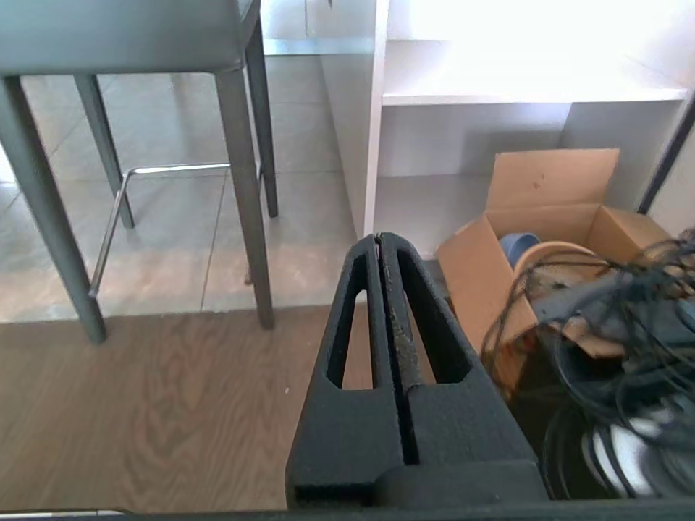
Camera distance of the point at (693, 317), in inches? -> approximately 22.4 in
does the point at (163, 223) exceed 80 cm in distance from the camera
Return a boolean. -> true
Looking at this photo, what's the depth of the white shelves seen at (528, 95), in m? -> approximately 0.787 m
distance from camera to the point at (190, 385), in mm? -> approximately 868 mm
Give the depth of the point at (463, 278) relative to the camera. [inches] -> approximately 34.0 in
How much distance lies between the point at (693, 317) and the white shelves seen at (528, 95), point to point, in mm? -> approximately 427 mm
